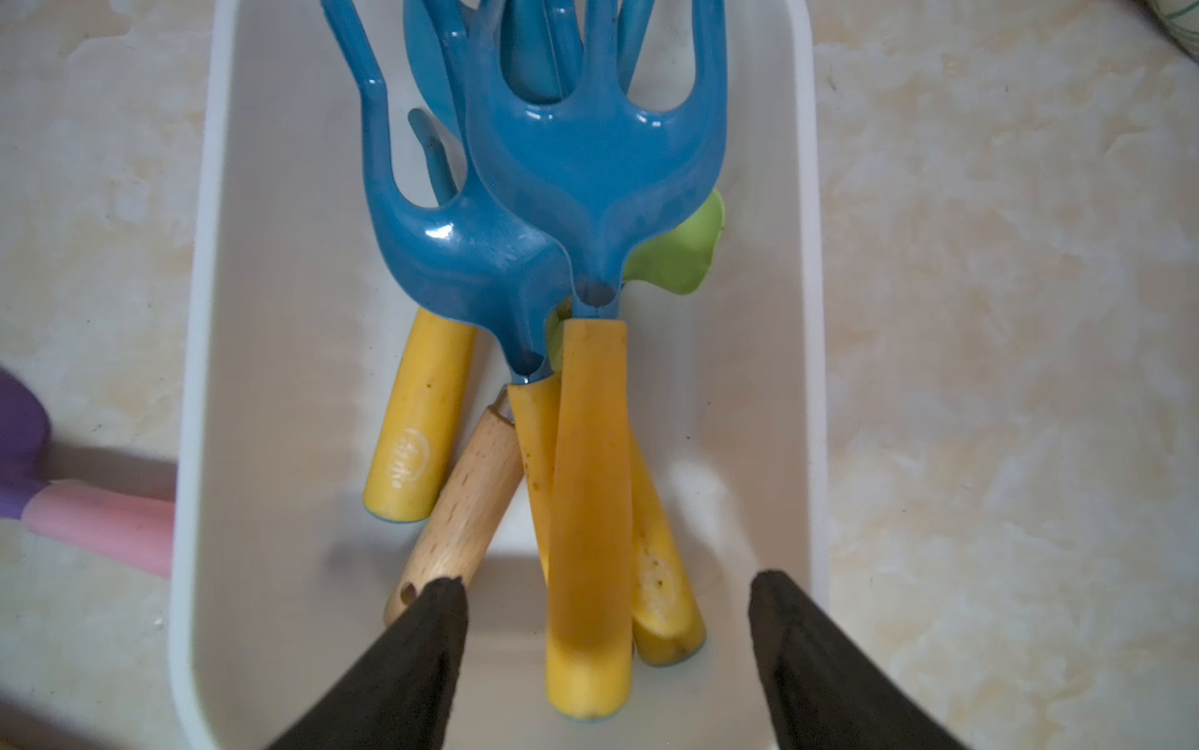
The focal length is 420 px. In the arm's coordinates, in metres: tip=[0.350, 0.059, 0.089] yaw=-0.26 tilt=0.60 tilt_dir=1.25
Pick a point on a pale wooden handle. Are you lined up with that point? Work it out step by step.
Pale wooden handle: at (484, 477)
Spot straight below the gripper: (601, 581)
Gap right in the image ≈ -0.039 m
Gap up in the image ≈ 0.023 m
Image right, in the arm's axes = (cos(yaw), sin(yaw)) = (cos(-0.26), sin(-0.26)) = (0.966, -0.257)
Image up, in the arm's axes = (-sin(yaw), cos(yaw)) = (0.257, 0.966)
Move = gap right · image right + gap up · image up = -0.039 · (0.966, -0.257) + 0.023 · (0.257, 0.966) = (-0.032, 0.032) m
Goal = tip + move = (0.350, 0.059) + (-0.032, 0.032) = (0.318, 0.091) m
Length of the move = √((-0.032)² + 0.032²) = 0.045 m
Lined up (within 0.02 m)? 0.045 ≥ 0.02, so no
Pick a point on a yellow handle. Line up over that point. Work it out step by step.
Yellow handle: at (414, 449)
Spot straight below the gripper: (601, 581)
Gap right in the image ≈ -0.062 m
Gap up in the image ≈ 0.031 m
Image right, in the arm's axes = (cos(yaw), sin(yaw)) = (cos(-0.26), sin(-0.26)) = (0.966, -0.257)
Image up, in the arm's axes = (-sin(yaw), cos(yaw)) = (0.257, 0.966)
Move = gap right · image right + gap up · image up = -0.062 · (0.966, -0.257) + 0.031 · (0.257, 0.966) = (-0.052, 0.046) m
Goal = tip + move = (0.350, 0.059) + (-0.052, 0.046) = (0.298, 0.105) m
Length of the move = √((-0.052)² + 0.046²) = 0.069 m
Already lined up (within 0.02 m)? 0.069 ≥ 0.02, so no
